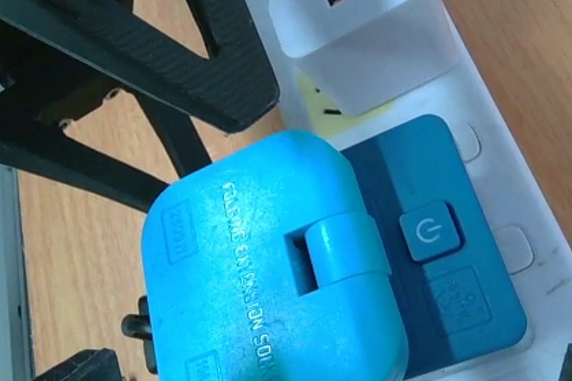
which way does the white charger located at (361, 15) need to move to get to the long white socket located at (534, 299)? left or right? right
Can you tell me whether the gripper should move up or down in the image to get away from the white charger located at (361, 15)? down
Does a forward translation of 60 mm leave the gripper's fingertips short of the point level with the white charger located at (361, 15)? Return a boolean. true
